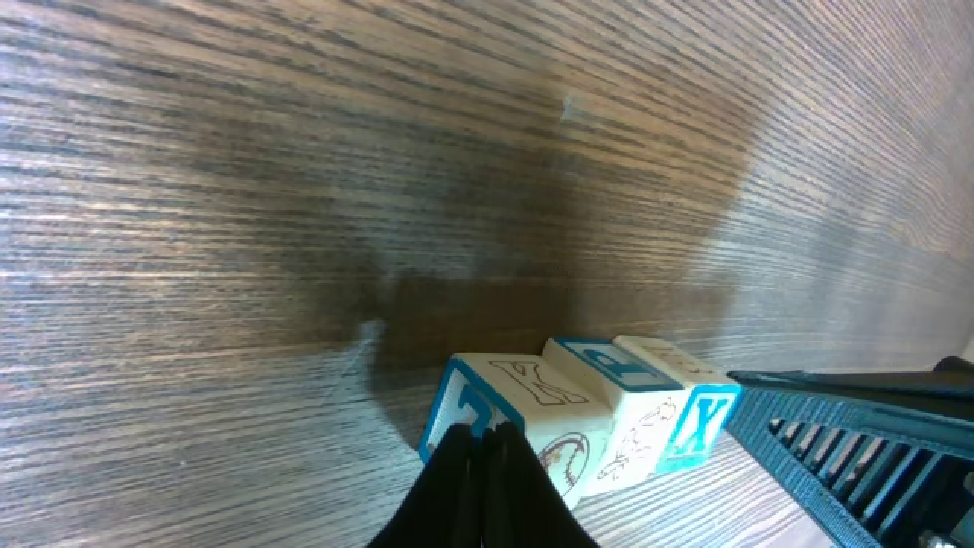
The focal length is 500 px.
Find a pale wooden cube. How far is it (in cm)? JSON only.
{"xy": [502, 387], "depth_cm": 10.7}
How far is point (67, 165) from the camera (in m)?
0.066
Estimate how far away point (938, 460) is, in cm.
13.7
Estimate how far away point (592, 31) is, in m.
0.108
